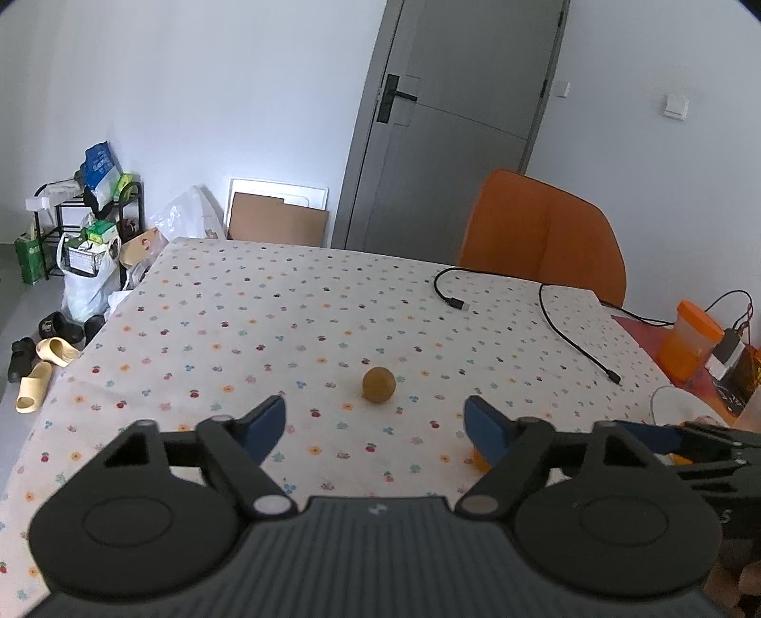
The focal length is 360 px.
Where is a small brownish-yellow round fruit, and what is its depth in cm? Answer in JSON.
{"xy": [379, 385], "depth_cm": 25.2}
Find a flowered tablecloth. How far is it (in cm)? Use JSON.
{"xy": [285, 333], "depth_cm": 30.0}
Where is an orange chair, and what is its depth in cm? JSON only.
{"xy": [542, 228], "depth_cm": 71.6}
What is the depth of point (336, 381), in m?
0.267
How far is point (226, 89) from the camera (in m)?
1.193
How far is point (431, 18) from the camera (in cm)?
111.5
